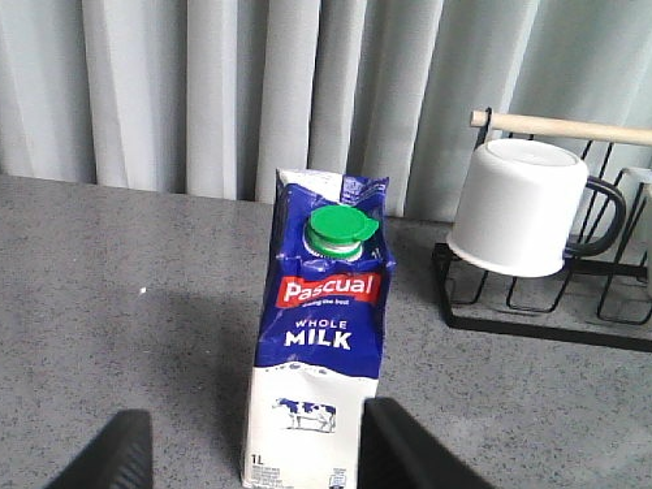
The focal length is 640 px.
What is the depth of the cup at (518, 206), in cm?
50.1
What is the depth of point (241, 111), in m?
0.717
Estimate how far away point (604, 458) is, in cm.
47.0
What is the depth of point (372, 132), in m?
0.713
